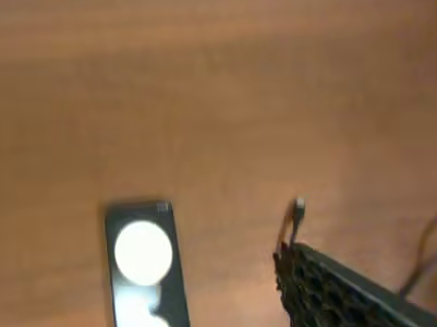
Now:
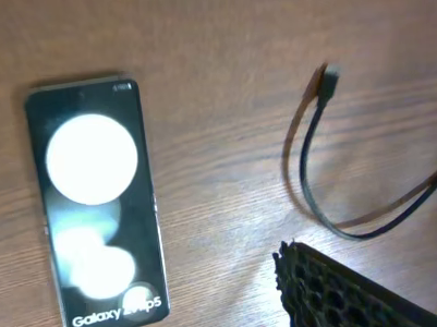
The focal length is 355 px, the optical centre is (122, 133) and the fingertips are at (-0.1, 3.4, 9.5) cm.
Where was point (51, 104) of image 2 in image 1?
[120, 213]
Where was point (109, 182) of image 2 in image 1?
[153, 268]
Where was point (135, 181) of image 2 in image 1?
[170, 270]
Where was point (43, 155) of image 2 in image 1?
[112, 245]
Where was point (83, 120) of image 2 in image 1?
[138, 224]
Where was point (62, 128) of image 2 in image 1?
[126, 228]
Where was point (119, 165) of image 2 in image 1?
[160, 257]
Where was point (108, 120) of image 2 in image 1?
[153, 226]
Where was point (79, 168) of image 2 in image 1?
[134, 256]
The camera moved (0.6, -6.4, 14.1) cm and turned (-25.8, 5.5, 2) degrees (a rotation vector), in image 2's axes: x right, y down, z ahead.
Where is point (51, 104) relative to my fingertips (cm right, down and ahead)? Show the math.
Same point in image 1: (120, 213)
Lens distortion: small
Without the rotation = (120, 213) rotated by (25.8, -5.5, -2) degrees = (85, 51)
Disparity in y = 51 − 104 = -53 px
Pixels from centre = 51 − 133 = -82 px
Depth = (focal length × move down − pixels from centre × move ahead) / disparity = (355 × (-6.4) − (-82) × 14.1) / (-53) = (-2272 − (-1156.2)) / (-53) = -1115.8 / (-53) = 21.1 cm
Right of the camera = (x − centre x) × depth / focal length = (51 − 122) × 21.1 / 355 = -4.2 cm
Down from the camera = (y − centre y) × depth / focal length = (104 − 133) × 21.1 / 355 = -1.7 cm
Offset = (right, down, depth) − fingertips = (-4.2, -1.7, 21.1) − (-0.1, 3.4, 9.5) = (-4.1, -5.1, 11.6) cm
If I closed now, would that point be between the fingertips? no
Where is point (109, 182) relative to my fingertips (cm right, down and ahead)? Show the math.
Same point in image 1: (153, 268)
Lens distortion: small
Without the rotation = (153, 268) rotated by (25.8, -5.5, -2) degrees = (119, 101)
Disparity in y = 101 − 182 = -81 px
Pixels from centre = 101 − 133 = -32 px
Depth = (focal length × move down − pixels from centre × move ahead) / disparity = (355 × (-6.4) − (-32) × 14.1) / (-81) = (-2272 − (-451.2)) / (-81) = -1820.8 / (-81) = 22.5 cm
Right of the camera = (x − centre x) × depth / focal length = (109 − 122) × 22.5 / 355 = -0.8 cm
Down from the camera = (y − centre y) × depth / focal length = (182 − 133) × 22.5 / 355 = 3.1 cm
Offset = (right, down, depth) − fingertips = (-0.8, 3.1, 22.5) − (-0.1, 3.4, 9.5) = (-0.7, -0.3, 13.0) cm
If I closed now, would that point be between the fingertips? no
